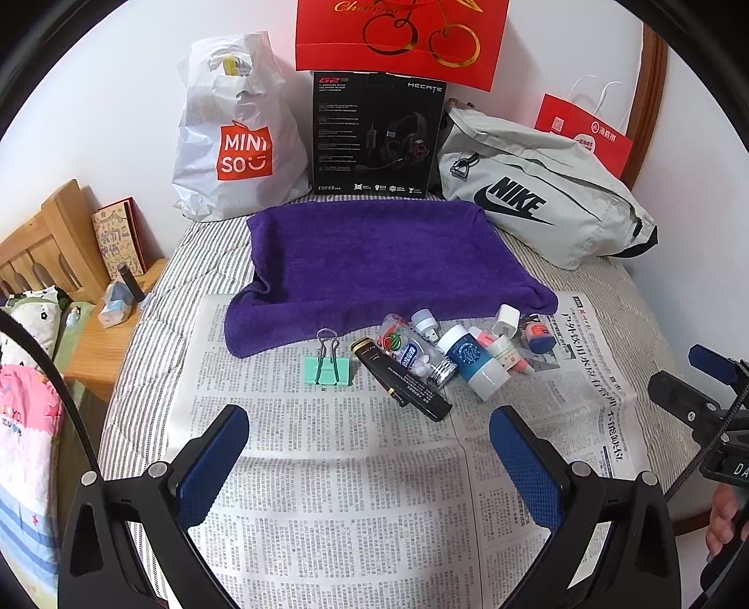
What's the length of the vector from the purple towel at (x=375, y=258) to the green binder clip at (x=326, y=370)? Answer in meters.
about 0.178 m

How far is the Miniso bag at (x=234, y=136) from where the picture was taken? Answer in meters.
about 0.309 m

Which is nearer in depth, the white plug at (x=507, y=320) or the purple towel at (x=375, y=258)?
the white plug

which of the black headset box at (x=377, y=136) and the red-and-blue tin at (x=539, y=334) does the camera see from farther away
the black headset box

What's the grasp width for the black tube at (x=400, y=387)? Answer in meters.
about 0.028 m

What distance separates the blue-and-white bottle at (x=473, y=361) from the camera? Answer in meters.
about 0.253 m

